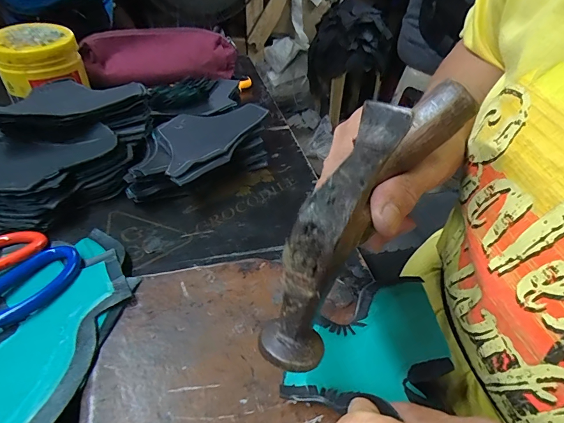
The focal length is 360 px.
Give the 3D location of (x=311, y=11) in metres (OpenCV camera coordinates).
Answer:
(0.144, -0.971, 1.765)

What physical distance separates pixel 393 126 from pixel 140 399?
188mm

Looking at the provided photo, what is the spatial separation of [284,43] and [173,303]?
72.14 inches

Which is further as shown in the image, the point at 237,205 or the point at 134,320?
the point at 237,205

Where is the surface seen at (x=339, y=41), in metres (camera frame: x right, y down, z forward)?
(0.255, -0.761, 1.623)

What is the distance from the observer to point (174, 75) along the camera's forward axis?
0.55 metres

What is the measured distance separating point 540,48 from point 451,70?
0.16m

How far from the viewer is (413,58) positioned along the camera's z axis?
118.1 centimetres

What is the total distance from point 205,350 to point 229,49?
1.616ft

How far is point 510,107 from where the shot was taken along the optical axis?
0.19 meters

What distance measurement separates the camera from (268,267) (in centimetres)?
27.0

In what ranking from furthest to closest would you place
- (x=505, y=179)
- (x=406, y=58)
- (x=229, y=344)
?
(x=406, y=58) > (x=229, y=344) > (x=505, y=179)

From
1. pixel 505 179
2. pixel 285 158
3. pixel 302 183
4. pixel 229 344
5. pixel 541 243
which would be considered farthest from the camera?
pixel 285 158

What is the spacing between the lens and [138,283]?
10.04 inches

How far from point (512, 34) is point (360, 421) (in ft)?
0.72

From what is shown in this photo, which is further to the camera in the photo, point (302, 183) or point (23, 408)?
point (302, 183)

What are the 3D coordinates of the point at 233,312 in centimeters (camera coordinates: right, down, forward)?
(-3.2, 6.7, 24.0)

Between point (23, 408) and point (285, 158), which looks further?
point (285, 158)

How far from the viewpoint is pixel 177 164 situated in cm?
34.1

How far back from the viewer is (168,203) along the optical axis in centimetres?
35.7

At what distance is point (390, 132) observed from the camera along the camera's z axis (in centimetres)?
15.1

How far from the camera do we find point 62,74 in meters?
0.46

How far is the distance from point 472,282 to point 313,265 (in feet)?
0.48
